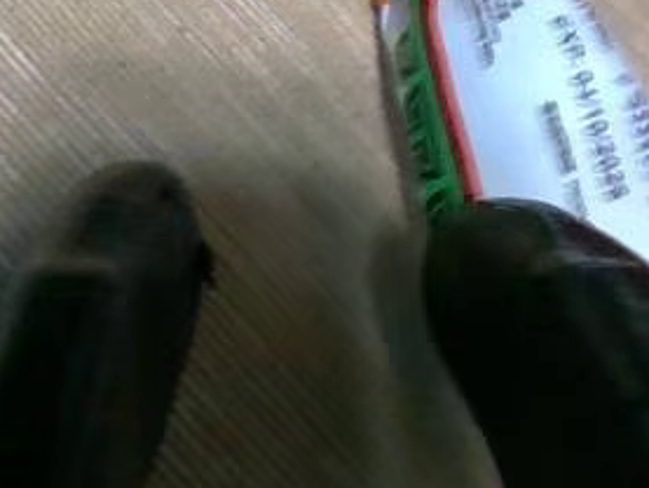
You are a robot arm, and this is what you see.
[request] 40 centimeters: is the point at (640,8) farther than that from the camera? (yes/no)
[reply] No
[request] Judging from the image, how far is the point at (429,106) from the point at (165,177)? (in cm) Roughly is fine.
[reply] Close to 4 centimeters.
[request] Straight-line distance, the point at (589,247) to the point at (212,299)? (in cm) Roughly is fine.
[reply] About 4 centimeters, straight-line.
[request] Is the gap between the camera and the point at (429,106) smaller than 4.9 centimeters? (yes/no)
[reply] No
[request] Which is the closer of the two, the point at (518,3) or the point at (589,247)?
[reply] The point at (589,247).
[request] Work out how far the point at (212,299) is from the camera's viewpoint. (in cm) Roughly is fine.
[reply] The camera is 11 centimeters from the point at (212,299).
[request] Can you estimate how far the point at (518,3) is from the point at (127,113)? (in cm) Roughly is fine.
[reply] About 5 centimeters.
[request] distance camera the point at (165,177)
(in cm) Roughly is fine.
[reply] Depth: 10 centimeters.
